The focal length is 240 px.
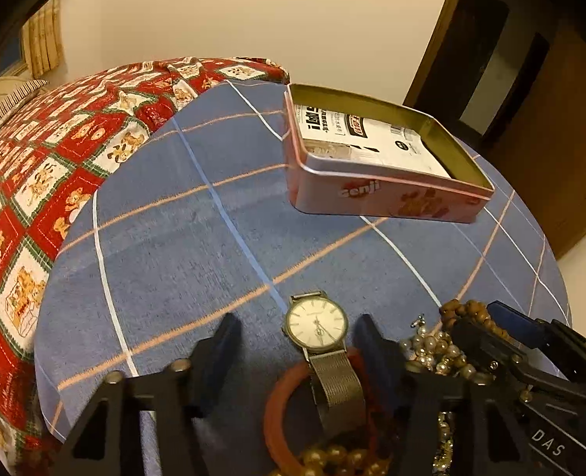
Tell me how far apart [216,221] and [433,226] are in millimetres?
181

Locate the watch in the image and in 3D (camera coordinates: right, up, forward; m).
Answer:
(317, 324), at (0.012, -0.043, 0.114)

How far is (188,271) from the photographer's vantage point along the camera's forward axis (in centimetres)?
13.0

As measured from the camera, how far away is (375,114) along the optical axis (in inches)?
10.23

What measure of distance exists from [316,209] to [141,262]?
123 millimetres

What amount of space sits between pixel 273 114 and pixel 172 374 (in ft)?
0.88

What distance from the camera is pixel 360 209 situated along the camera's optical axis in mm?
175

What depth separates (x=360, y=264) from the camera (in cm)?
15.4

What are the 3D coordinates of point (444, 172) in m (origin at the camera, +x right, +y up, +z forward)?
(0.183, 0.083, 0.241)

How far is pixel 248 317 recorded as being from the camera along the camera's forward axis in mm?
122

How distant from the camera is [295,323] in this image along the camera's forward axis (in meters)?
0.11

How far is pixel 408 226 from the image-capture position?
0.601 feet

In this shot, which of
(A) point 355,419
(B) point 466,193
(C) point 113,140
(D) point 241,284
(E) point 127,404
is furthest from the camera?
(C) point 113,140

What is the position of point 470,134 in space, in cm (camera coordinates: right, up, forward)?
(232.6, 142.9, 232.2)

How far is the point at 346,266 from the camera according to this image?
0.15 m

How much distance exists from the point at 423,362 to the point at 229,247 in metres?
0.14

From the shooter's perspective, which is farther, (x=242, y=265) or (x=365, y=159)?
(x=365, y=159)

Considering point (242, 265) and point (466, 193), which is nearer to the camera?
point (242, 265)
